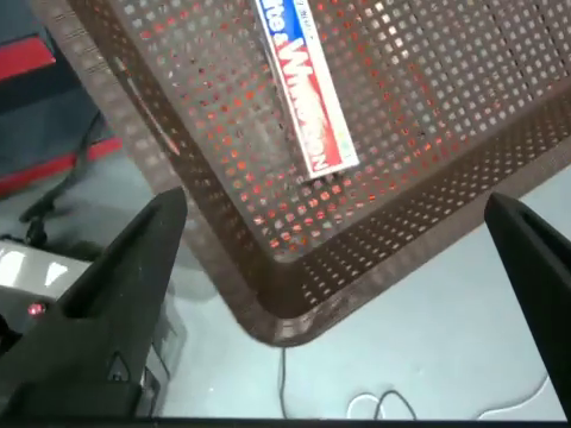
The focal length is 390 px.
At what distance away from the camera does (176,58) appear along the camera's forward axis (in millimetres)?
302

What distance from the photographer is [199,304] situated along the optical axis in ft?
3.032

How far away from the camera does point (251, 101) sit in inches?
12.13

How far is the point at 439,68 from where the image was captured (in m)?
0.320

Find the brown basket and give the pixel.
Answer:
(289, 303)

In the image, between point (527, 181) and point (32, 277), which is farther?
point (32, 277)

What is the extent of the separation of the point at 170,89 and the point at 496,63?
0.895ft

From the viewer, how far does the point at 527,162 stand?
265 millimetres

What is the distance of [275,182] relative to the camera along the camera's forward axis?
0.311 meters

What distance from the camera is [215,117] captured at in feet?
1.005

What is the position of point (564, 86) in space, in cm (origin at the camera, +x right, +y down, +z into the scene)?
(24.8, -11.4, 32.6)

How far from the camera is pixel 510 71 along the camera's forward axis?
0.323 m

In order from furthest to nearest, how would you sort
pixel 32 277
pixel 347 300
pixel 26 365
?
pixel 32 277
pixel 347 300
pixel 26 365

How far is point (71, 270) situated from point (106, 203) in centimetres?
17.2

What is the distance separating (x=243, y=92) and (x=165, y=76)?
5.9 centimetres

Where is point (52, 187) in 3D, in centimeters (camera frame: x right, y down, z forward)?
(-50.2, -5.8, 87.4)

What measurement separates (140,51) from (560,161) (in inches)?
12.56

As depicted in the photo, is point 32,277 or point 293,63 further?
point 32,277
